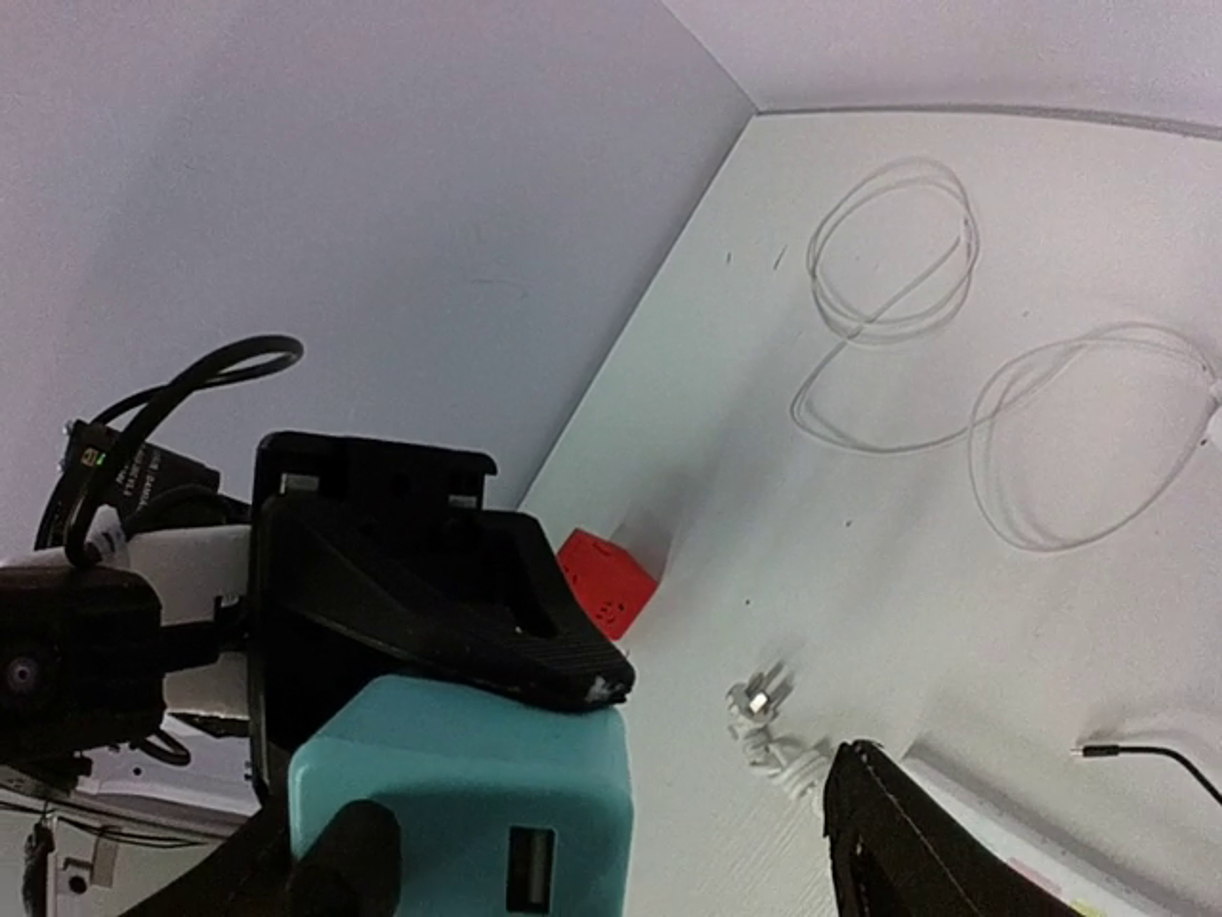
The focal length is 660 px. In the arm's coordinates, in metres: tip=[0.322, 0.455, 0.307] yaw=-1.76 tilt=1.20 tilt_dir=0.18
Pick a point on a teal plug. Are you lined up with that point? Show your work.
Teal plug: at (506, 793)
Where the gripper would land if lowered straight down: (593, 794)
Gap right in the picture ≈ 0.016 m, after correcting for the viewing angle (in raw pixels, the point is left of the landing spot)
Gap up in the picture ≈ -0.003 m
Picture right, in the arm's axes = (cos(yaw), sin(yaw)) = (cos(-1.76), sin(-1.76)) = (-0.188, -0.982)
Picture up, in the arm's axes = (-sin(yaw), cos(yaw)) = (0.982, -0.188)
Move = gap right · picture right + gap up · picture up = 0.016 · (-0.188, -0.982) + (-0.003) · (0.982, -0.188) = (-0.006, -0.015) m
Target = tip + move = (0.322, 0.455) + (-0.006, -0.015) = (0.316, 0.440) m
Distance to move = √((-0.006)² + (-0.015)²) = 0.016 m
Lined up (within 0.02 m)? 0.016 < 0.02, so yes
